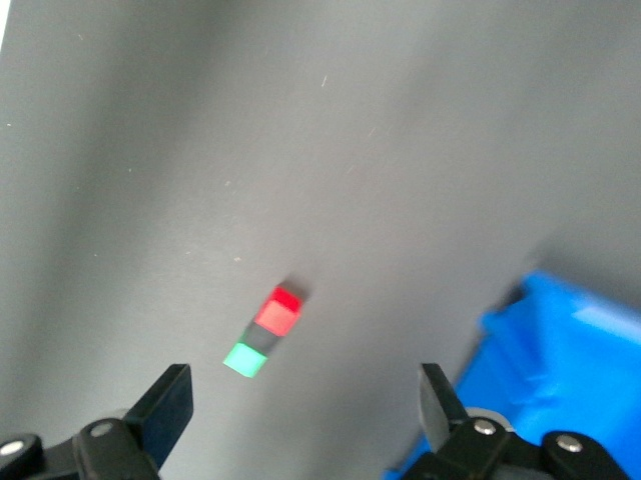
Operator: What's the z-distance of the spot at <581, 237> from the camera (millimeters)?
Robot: Approximately 429 millimeters.
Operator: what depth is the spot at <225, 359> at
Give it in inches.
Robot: Approximately 19.1 inches.
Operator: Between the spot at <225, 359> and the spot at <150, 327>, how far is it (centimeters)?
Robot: Approximately 10.0 centimeters.
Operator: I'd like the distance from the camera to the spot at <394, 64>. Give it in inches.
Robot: Approximately 15.0 inches.
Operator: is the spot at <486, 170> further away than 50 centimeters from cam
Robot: No.
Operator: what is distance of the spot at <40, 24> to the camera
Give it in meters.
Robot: Approximately 0.379 meters.
